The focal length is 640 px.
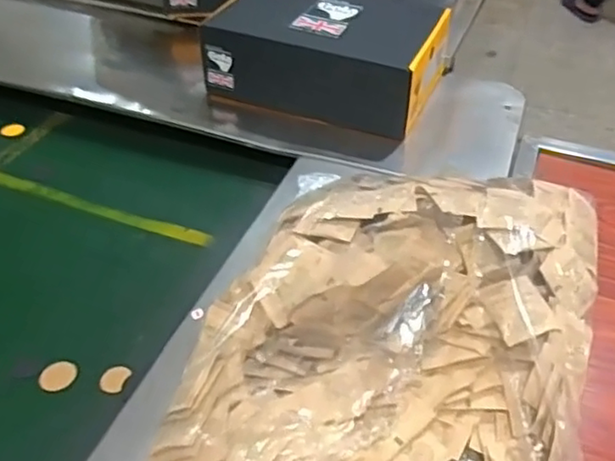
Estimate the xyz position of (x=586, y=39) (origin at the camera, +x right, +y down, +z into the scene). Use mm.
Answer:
(1197, -817, 2576)

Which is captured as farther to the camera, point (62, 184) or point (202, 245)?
point (62, 184)

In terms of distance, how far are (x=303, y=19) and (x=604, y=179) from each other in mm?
461

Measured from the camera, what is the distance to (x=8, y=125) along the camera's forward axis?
3.199 feet

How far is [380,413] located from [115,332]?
0.305 meters

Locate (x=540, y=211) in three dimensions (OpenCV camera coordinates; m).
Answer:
(0.226, -0.018, 0.602)

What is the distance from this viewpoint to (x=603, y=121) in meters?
2.218

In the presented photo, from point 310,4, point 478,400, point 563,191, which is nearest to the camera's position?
point 478,400

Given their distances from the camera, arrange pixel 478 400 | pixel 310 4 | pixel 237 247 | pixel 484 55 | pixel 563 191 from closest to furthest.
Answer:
pixel 478 400, pixel 563 191, pixel 237 247, pixel 310 4, pixel 484 55

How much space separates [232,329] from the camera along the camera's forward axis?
0.587m

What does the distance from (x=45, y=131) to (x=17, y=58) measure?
0.510 meters

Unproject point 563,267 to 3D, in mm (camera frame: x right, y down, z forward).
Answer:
(233, 33, 567)

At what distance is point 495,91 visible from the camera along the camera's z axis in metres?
0.934

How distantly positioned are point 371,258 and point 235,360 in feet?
0.497

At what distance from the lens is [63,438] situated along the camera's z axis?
60.7 centimetres

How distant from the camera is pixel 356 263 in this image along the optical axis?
601 mm

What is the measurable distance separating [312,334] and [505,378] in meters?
0.169

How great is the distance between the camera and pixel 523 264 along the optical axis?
0.569 m

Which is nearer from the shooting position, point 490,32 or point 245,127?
point 245,127

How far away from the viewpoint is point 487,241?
0.585 meters

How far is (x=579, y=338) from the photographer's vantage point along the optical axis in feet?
1.774

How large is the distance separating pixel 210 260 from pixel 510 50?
6.985 feet

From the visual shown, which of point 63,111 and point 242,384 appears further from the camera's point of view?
point 63,111
